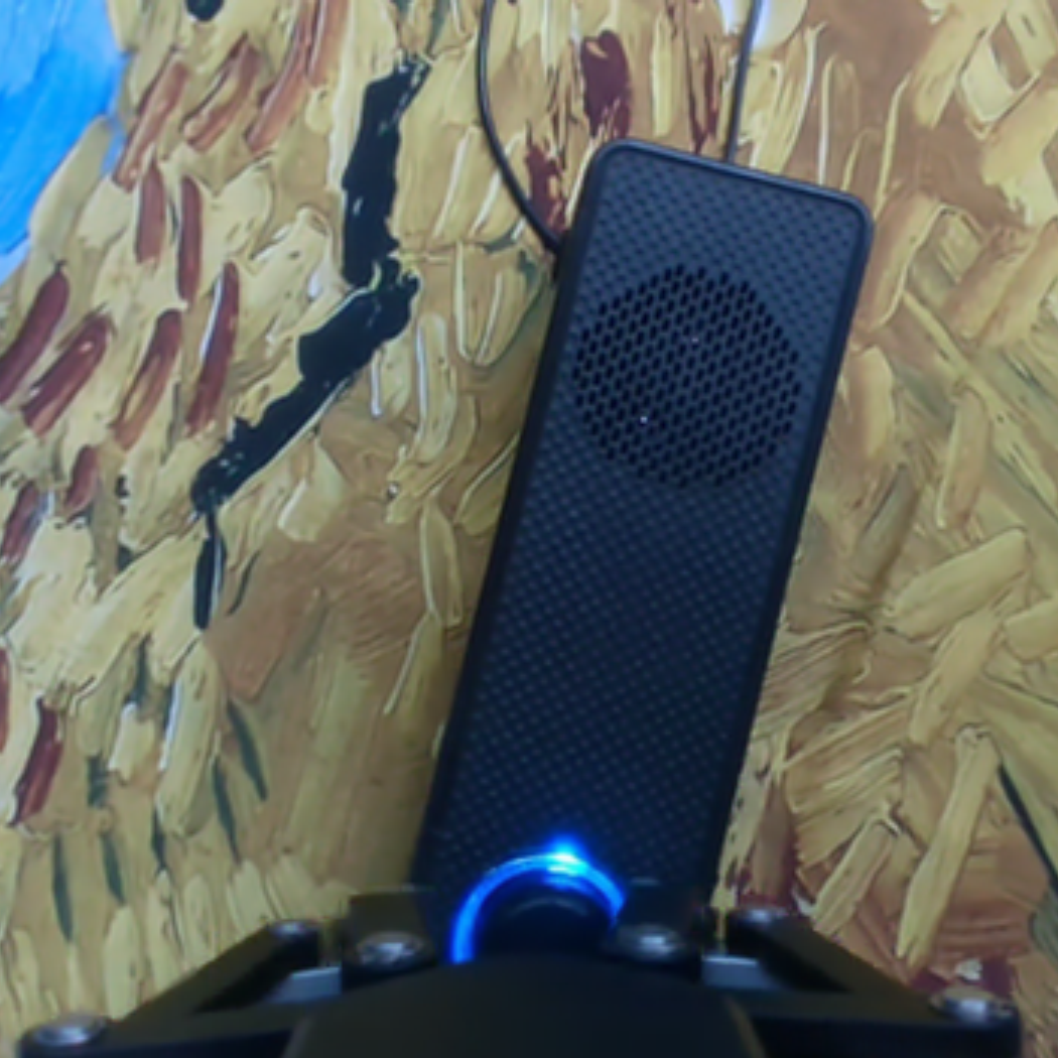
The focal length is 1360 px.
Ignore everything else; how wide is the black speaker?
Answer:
approx. 57 millimetres
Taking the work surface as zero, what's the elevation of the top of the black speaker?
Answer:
approx. 56 millimetres
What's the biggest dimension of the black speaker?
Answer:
approx. 139 millimetres
